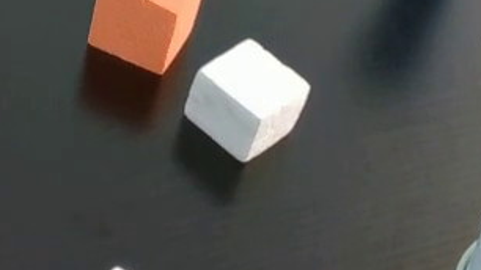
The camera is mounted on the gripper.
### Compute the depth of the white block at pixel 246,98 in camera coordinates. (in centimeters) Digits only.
37.1

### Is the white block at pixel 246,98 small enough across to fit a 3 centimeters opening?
no

